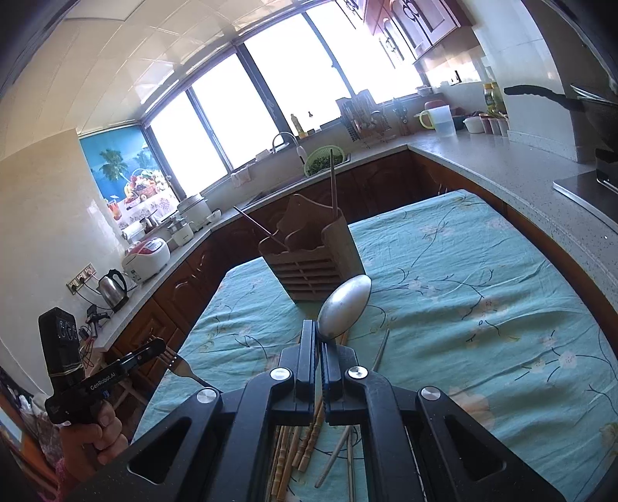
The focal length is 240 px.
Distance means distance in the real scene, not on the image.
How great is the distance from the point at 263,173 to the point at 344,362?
200.1 centimetres

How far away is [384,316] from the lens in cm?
33.0

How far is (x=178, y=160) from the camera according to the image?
6.748 feet

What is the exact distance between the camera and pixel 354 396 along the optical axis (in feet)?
0.241

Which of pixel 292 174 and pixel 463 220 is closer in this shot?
pixel 463 220

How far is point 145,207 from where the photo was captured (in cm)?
176.7

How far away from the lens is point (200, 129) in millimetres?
1862

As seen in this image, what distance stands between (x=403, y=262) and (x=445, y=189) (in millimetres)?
581

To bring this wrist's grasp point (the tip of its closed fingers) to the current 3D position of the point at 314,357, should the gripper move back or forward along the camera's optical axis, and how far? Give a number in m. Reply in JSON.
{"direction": "back", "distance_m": 0.036}

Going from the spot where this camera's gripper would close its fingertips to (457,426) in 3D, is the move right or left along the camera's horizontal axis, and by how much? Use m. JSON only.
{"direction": "right", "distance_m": 0.043}

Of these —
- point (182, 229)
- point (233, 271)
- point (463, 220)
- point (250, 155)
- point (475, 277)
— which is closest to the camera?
point (475, 277)

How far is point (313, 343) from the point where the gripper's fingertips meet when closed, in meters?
0.027

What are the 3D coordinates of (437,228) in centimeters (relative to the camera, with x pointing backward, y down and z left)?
(-44.4, -7.5, -25.6)

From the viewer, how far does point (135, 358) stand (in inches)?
7.45

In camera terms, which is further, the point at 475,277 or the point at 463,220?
the point at 463,220

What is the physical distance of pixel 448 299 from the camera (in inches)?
11.44

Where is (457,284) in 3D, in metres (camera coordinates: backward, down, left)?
(-0.306, 0.028, -0.213)

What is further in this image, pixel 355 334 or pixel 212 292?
pixel 212 292

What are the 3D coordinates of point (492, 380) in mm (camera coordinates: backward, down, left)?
(-172, 120, -185)

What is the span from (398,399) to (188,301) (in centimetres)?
142.9

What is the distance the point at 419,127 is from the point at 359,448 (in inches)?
69.74

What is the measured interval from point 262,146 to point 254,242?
3.194 feet

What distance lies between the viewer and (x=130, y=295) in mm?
1171

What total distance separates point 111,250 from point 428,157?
1997mm

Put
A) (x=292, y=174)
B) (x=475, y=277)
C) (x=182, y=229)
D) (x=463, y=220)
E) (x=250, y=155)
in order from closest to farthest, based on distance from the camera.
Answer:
(x=475, y=277) → (x=463, y=220) → (x=182, y=229) → (x=292, y=174) → (x=250, y=155)

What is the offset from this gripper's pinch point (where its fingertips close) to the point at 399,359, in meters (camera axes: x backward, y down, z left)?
(-0.130, 0.079, -0.103)

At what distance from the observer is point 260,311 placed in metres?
0.492
